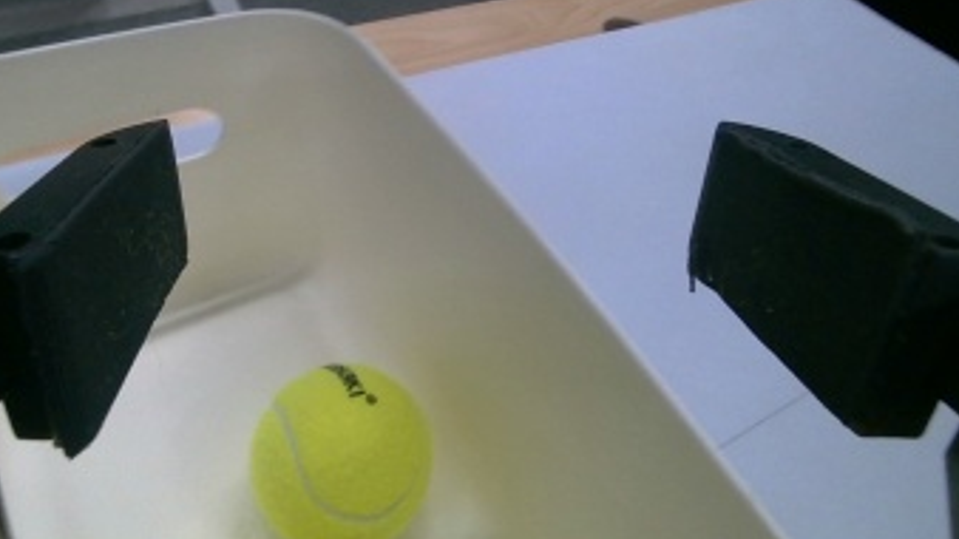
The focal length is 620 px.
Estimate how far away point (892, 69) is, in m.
0.543
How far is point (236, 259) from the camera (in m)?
0.300
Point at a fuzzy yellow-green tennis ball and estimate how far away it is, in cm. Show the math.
Pixel: (344, 446)
Edge pixels: (253, 456), (429, 456)
Size in pixels = 429 - 253 = 176 px
True size ≈ 6.3 cm
Distance = focal length · true size / size in pixels = 620 · 6.3 / 176 = 22.2 cm
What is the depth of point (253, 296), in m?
0.309
